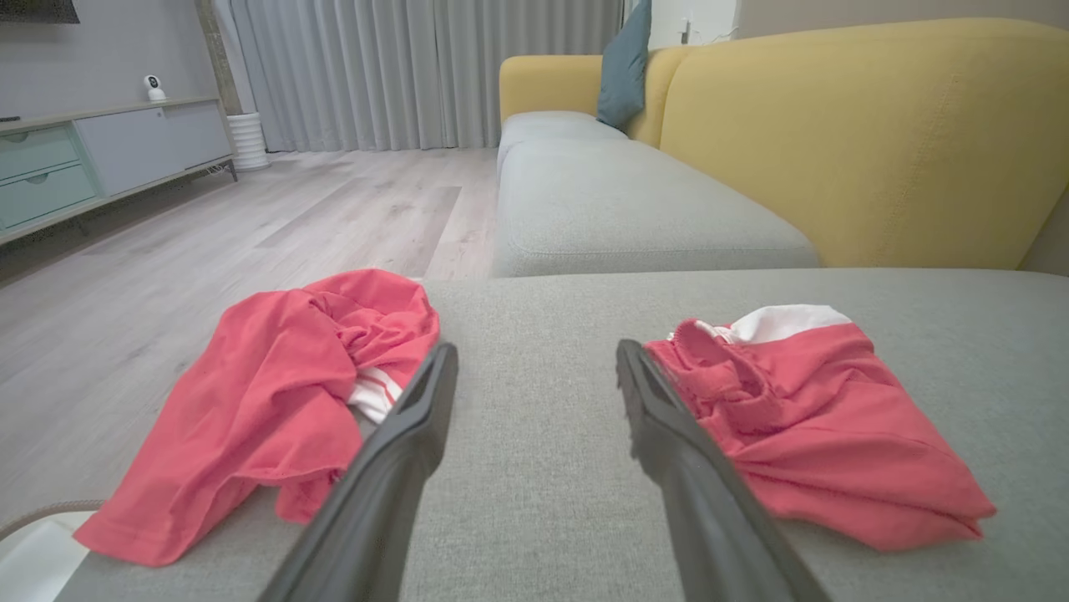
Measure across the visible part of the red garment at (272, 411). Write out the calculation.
Real span ≈ 26.1 cm
Edge pixels: (168, 563), (369, 270)
Span in pixels = √((369 − 168)² + (563 − 270)²) = 355 px
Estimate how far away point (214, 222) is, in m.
1.859
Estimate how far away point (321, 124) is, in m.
3.434
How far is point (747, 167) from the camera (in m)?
0.972
